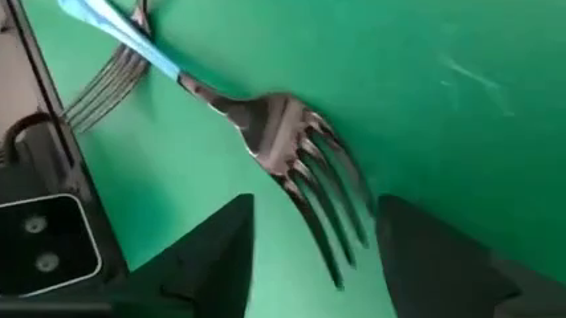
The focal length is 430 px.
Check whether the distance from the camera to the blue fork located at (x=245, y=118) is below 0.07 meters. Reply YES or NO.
NO.
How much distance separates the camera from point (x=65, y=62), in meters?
0.209
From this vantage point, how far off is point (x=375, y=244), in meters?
0.108
